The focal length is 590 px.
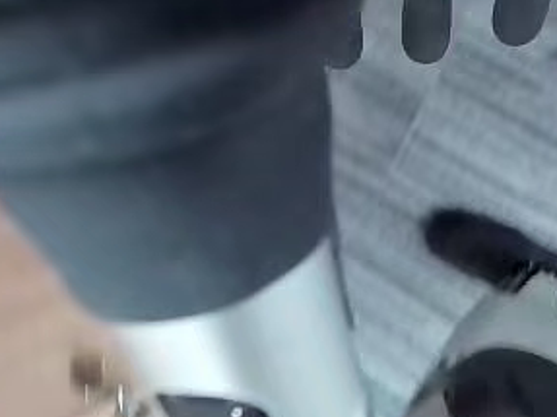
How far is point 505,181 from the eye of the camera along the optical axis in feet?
1.845

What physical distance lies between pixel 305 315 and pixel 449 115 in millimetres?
535

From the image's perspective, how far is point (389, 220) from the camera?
0.632 meters

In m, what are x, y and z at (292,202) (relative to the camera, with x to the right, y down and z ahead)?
(0.002, -0.001, 0.073)

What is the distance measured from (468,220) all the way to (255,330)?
54.2cm

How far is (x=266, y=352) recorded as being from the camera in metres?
0.084

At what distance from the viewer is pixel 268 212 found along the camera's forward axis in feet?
0.237

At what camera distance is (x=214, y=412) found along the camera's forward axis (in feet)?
0.297

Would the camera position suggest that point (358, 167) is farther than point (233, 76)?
Yes

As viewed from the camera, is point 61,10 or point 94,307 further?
point 94,307

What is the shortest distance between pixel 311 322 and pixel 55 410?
22.70 inches

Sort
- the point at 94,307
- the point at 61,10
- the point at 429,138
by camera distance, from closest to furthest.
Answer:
the point at 61,10 < the point at 94,307 < the point at 429,138

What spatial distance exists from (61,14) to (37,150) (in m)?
0.014

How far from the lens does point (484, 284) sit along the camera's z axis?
58.8cm

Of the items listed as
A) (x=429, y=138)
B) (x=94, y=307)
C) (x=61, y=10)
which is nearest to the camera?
(x=61, y=10)

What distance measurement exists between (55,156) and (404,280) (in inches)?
23.61

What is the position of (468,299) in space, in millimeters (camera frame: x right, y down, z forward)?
(199, 97, 602)

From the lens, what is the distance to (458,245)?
58.2 cm

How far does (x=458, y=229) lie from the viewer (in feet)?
1.912

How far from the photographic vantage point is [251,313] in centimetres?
7.9

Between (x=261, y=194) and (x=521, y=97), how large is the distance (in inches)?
21.15

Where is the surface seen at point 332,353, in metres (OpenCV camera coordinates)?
(0.008, 0.023, 0.093)

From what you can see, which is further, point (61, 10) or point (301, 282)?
point (301, 282)
